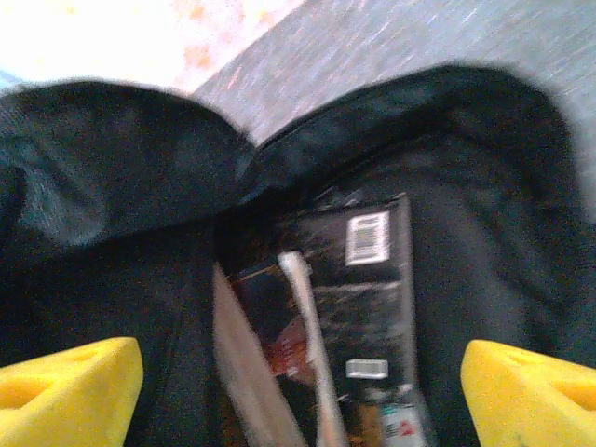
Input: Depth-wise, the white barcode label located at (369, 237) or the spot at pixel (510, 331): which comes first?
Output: The spot at pixel (510, 331)
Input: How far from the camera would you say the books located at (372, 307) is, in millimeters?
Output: About 252 millimeters
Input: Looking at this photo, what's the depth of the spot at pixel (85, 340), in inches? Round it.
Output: About 8 inches
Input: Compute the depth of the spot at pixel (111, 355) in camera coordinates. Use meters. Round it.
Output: About 0.08 meters
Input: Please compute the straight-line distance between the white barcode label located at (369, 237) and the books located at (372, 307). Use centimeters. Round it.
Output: About 5 centimeters
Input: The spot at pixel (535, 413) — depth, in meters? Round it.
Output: About 0.07 meters
